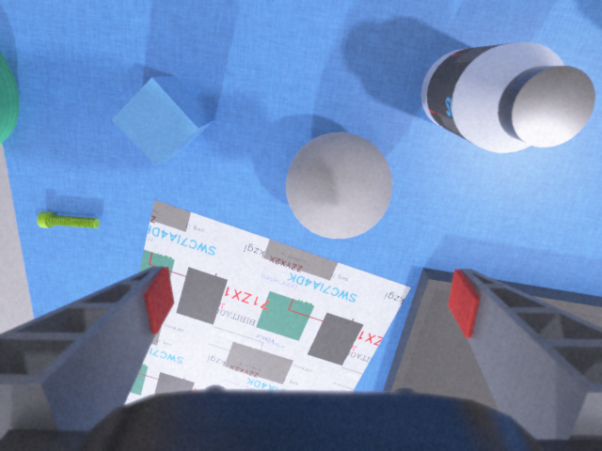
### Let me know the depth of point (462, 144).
25.7 centimetres

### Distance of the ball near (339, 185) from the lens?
20.5 centimetres

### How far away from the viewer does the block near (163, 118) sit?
22.4 centimetres

